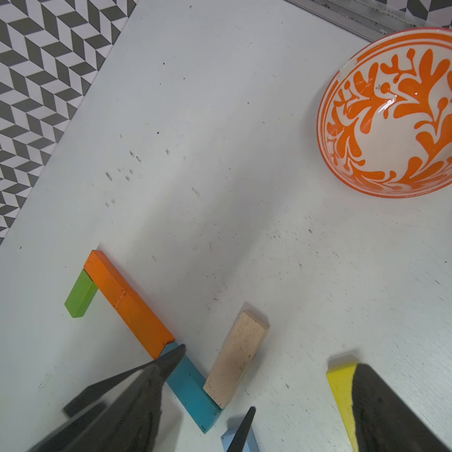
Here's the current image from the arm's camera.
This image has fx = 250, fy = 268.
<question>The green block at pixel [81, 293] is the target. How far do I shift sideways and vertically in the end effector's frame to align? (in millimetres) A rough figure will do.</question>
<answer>Left by 223 millimetres and down by 141 millimetres.</answer>
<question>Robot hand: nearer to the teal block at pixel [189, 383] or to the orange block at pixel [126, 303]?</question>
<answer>The teal block.</answer>
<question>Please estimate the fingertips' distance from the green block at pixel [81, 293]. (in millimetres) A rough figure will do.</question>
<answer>340 millimetres.</answer>
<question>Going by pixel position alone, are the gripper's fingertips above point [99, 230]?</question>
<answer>No.</answer>
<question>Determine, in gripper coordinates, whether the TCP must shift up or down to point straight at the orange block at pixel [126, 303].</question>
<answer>Down.</answer>
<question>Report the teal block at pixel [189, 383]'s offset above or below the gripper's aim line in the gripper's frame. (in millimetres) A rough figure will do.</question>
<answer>Down by 162 millimetres.</answer>
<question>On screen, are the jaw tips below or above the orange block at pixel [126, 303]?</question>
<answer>Below.</answer>
